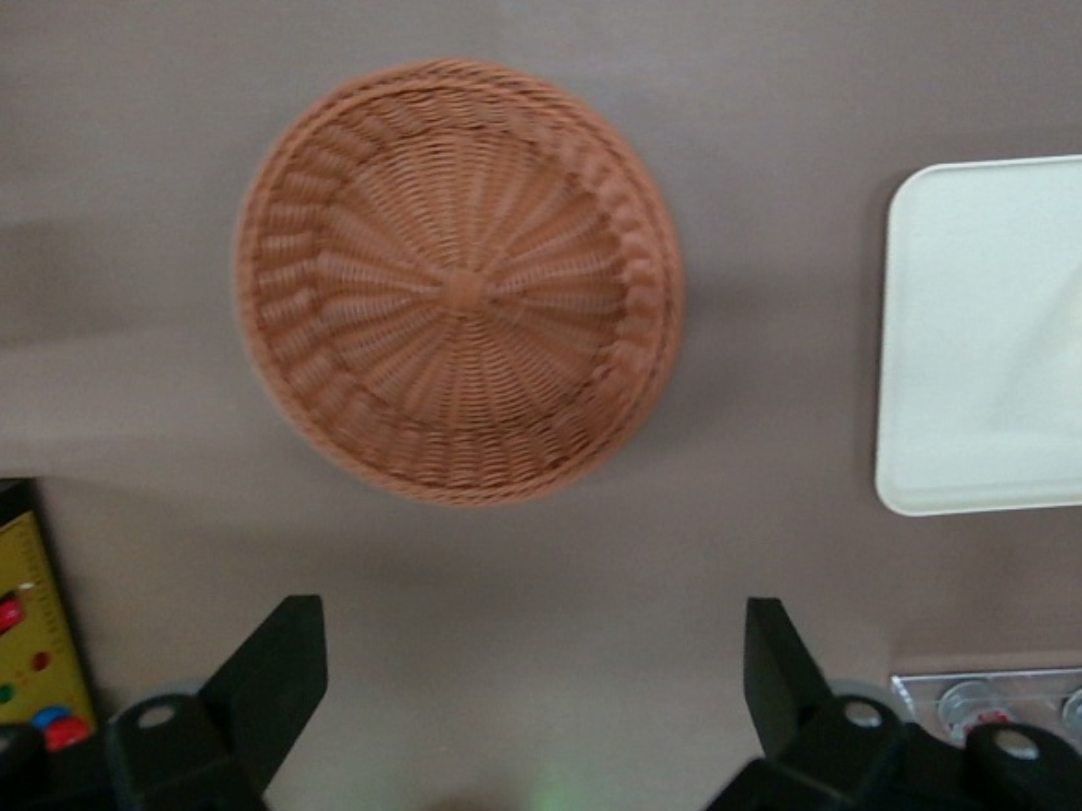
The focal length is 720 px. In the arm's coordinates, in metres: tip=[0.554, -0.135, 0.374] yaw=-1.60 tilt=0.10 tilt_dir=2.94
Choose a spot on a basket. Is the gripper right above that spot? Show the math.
Basket: pixel (460, 267)
Spot straight below the gripper: (582, 320)
Error right in the picture ≈ -0.083 m
Error up in the picture ≈ 0.039 m
Picture right, in the arm's axes = (cos(yaw), sin(yaw)) = (cos(-1.60), sin(-1.60)) = (-0.029, -1.000)
Picture up, in the arm's axes = (-sin(yaw), cos(yaw)) = (1.000, -0.029)
Move = error right * picture right + error up * picture up = -0.083 * (-0.029, -1.000) + 0.039 * (1.000, -0.029) = (0.041, 0.082) m
Goal = tip + move = (0.554, -0.135) + (0.041, 0.082) = (0.595, -0.053) m
Length of the move = sqrt(0.041^2 + 0.082^2) = 0.092 m
Lined up (within 0.02 m)? 0.092 >= 0.02, so no
